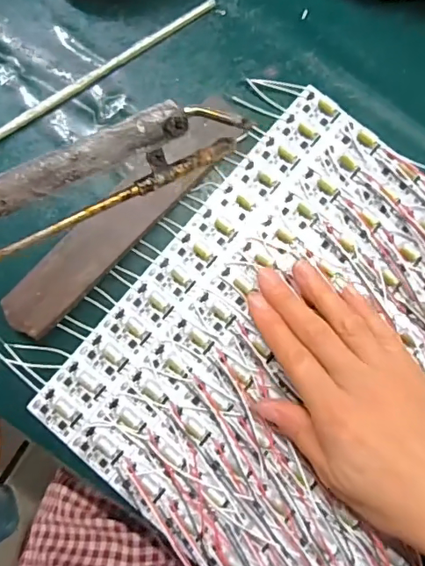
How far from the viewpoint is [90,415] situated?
0.319m

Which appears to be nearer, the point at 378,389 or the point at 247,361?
the point at 378,389

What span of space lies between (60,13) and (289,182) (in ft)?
0.672

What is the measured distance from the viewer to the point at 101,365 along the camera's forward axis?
12.66 inches

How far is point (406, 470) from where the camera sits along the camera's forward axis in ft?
0.942

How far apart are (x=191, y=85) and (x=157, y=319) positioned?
16.5 cm

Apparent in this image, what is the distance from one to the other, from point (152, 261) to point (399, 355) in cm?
16.3

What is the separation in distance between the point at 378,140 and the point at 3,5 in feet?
0.930

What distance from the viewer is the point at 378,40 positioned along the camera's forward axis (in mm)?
357

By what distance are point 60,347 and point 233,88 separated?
0.214 meters

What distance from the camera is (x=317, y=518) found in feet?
1.078

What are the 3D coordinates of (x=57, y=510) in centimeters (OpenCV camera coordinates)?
(-13.1, 18.8, 42.1)

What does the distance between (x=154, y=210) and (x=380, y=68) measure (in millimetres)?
194

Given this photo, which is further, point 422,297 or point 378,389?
point 422,297

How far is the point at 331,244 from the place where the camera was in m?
0.342

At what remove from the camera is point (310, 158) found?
0.347 meters

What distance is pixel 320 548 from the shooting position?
325 mm

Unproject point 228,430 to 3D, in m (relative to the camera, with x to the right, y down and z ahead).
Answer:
(0.009, 0.092, 0.324)

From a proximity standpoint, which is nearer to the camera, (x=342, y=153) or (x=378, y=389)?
(x=378, y=389)

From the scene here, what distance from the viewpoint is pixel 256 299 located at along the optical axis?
1.070ft

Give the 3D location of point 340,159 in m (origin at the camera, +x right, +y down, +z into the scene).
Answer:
(0.087, -0.086, 0.347)
